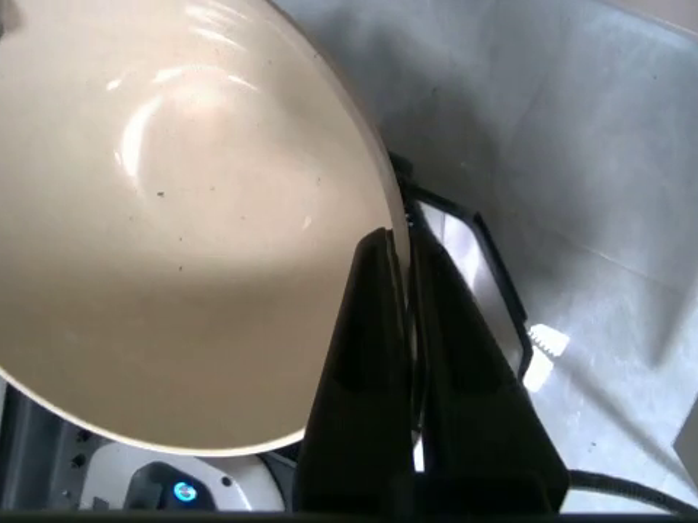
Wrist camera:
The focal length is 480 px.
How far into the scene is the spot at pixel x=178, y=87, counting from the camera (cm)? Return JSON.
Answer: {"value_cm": 17.4}
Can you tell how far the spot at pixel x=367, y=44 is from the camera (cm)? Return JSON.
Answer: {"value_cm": 62.0}
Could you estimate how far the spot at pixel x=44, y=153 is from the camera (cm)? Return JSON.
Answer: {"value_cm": 18.1}
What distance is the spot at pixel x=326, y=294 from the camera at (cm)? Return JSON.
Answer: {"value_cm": 17.5}
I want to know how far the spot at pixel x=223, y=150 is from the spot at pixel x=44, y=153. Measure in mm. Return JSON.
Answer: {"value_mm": 66}
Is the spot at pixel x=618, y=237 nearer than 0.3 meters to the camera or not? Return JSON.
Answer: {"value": false}
